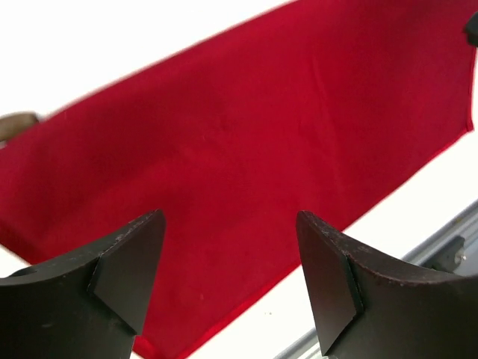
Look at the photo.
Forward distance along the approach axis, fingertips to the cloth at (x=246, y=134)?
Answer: 8.8 centimeters
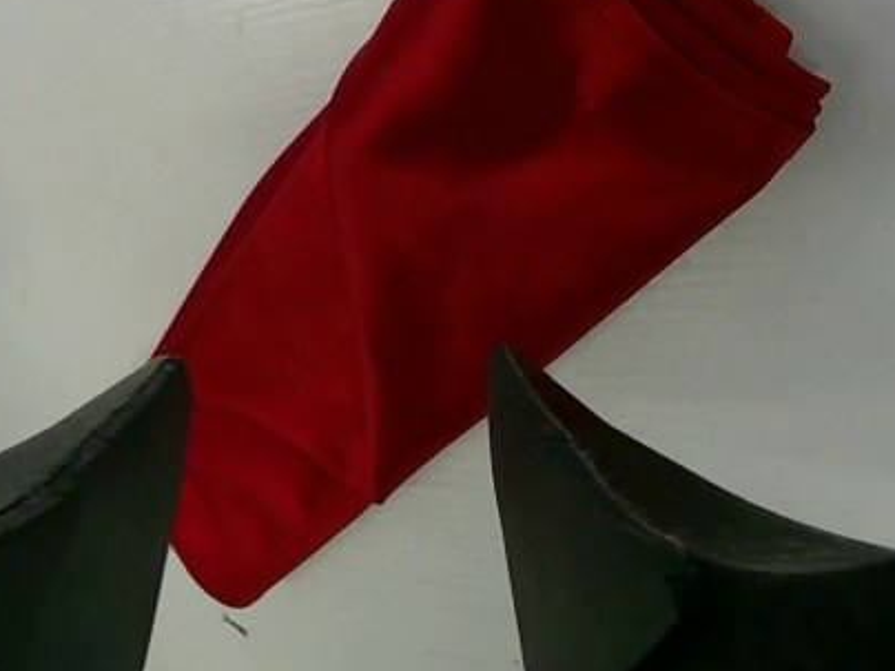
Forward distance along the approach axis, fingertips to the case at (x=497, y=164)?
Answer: 5.7 centimeters
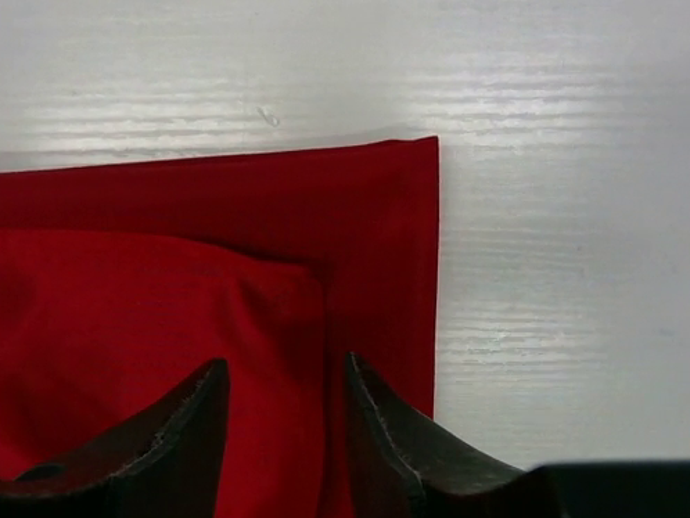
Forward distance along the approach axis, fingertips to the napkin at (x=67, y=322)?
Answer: 2.9 centimeters
